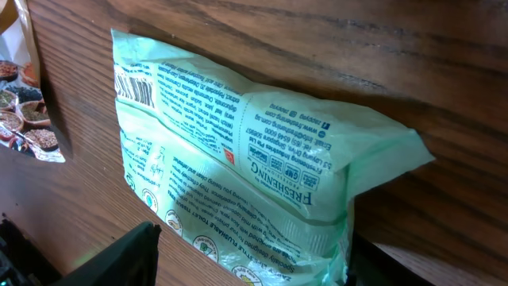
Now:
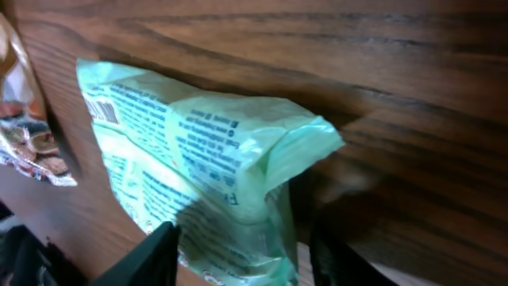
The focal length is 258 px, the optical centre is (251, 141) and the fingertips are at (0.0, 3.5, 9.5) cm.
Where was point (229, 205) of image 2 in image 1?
[300, 204]
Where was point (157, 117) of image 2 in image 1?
[225, 106]
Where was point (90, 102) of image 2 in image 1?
[122, 78]
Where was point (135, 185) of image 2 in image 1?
[159, 171]
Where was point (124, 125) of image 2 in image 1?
[162, 108]
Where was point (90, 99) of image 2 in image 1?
[122, 74]
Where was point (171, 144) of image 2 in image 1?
[238, 136]
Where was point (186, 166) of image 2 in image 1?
[251, 160]
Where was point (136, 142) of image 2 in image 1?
[170, 127]
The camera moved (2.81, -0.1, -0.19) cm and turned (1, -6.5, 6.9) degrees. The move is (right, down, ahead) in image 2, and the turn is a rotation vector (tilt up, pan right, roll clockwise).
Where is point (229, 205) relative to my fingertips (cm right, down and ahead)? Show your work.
Same point in image 1: (300, 204)
Lens distortion: small
Without the rotation = (300, 204) rotated by (-1, 6.5, -6.9) degrees = (339, 202)
Parallax in x = 339 - 229 = 110 px
Pixels from centre = 339 - 251 = 88 px
Depth = (focal length × move right - pixels from centre × move ahead) / parallax = (258 × 2.81 - 88 × (-0.19)) / 110 = (724.98 - (-16.72)) / 110 = 741.7 / 110 = 6.7 cm
Right of the camera = (x - centre x) × depth / focal length = (229 - 251) × 6.7 / 258 = -0.6 cm
Down from the camera = (y - centre y) × depth / focal length = (205 - 141) × 6.7 / 258 = 1.7 cm
From the fingertips = (right, down, depth) - fingertips = (-0.6, 1.7, 6.7) - (0.0, 3.5, 9.5) = (-0.6, -1.8, -2.8) cm
If I closed now, would that point be between the fingertips? no
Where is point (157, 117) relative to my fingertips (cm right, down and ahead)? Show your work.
Same point in image 1: (225, 106)
Lens distortion: small
Without the rotation = (225, 106) rotated by (-1, 6.5, -6.9) degrees = (251, 112)
Parallax in x = 251 - 157 = 94 px
Pixels from centre = 251 - 251 = 0 px
Depth = (focal length × move right - pixels from centre × move ahead) / parallax = (258 × 2.81 - 0 × (-0.19)) / 94 = (724.98 - 0) / 94 = 724.98 / 94 = 7.7 cm
Right of the camera = (x - centre x) × depth / focal length = (157 - 251) × 7.7 / 258 = -2.8 cm
Down from the camera = (y - centre y) × depth / focal length = (117 - 141) × 7.7 / 258 = -0.7 cm
From the fingertips = (right, down, depth) - fingertips = (-2.8, -0.7, 7.7) - (0.0, 3.5, 9.5) = (-2.8, -4.2, -1.8) cm
If I closed now, would that point be between the fingertips? no
